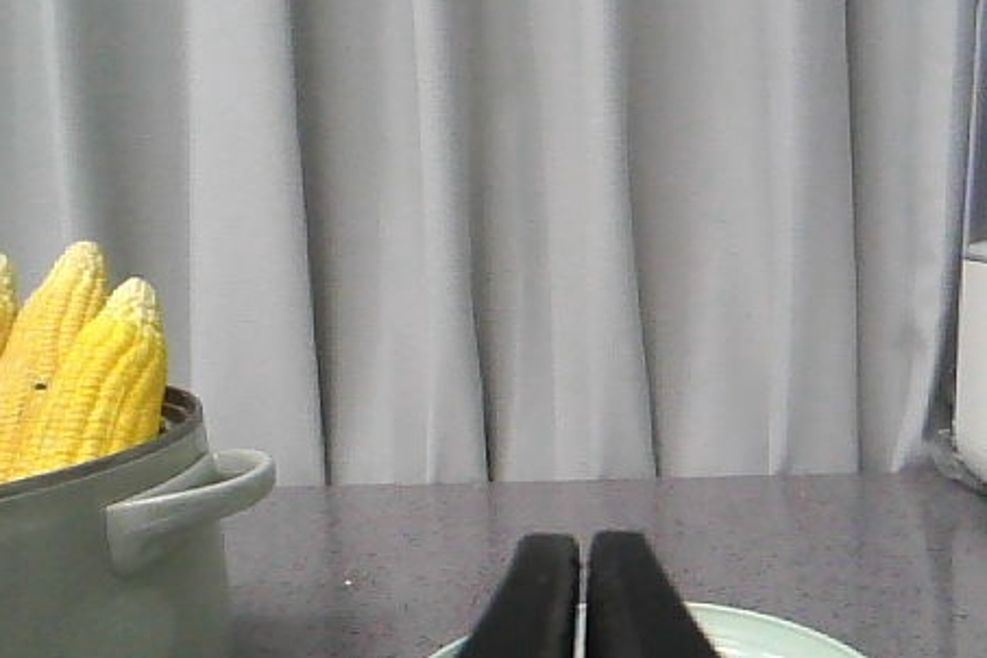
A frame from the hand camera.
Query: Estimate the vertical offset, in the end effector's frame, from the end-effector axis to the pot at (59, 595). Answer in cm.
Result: Down by 12.9 cm
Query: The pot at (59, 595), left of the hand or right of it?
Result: Left
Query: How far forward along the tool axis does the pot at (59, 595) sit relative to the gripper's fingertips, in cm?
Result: 19.6 cm
